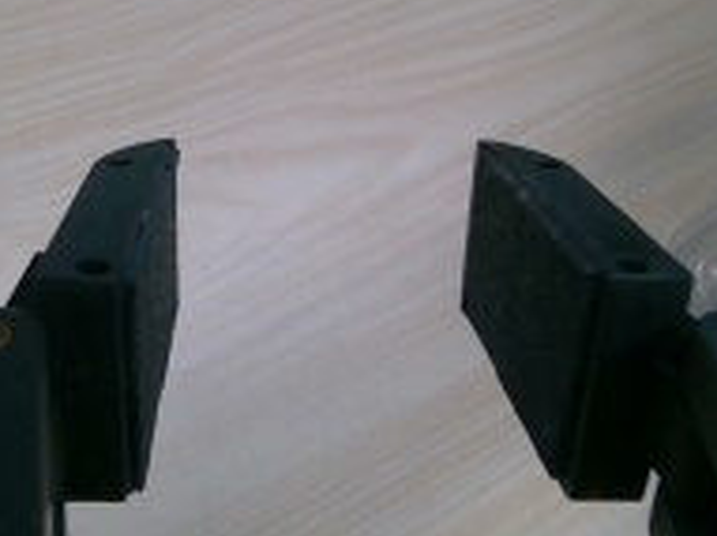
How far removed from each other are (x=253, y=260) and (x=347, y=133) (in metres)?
0.060

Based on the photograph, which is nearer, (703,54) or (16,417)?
(16,417)

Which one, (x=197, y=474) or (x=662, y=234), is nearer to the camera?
(x=197, y=474)

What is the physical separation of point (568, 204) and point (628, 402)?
0.023 meters

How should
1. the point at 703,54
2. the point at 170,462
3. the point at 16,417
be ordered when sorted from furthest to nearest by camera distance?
the point at 703,54 > the point at 170,462 > the point at 16,417

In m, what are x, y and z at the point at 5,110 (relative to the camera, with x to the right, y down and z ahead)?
(-0.106, -0.047, 0.232)

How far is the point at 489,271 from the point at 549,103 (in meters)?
0.190

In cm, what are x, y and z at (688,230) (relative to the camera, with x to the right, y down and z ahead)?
(9.6, -1.1, 25.0)

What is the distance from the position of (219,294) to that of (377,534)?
0.235 feet

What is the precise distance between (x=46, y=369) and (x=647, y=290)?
0.057 meters

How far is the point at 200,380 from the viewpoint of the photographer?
0.201 metres

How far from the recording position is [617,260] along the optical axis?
3.36 inches

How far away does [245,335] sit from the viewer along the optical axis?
0.211 metres

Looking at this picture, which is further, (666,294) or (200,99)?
(200,99)

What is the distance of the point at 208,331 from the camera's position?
0.686 ft

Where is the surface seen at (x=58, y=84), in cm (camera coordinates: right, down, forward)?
(-9.4, -5.7, 24.3)

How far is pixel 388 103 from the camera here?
271mm

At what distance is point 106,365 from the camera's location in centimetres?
8.0

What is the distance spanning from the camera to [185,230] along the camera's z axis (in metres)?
0.225

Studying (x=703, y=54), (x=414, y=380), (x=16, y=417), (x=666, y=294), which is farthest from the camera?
(x=703, y=54)

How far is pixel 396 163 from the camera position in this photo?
257 millimetres

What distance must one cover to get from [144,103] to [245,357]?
3.61 inches

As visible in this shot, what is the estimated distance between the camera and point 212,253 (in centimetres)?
22.3
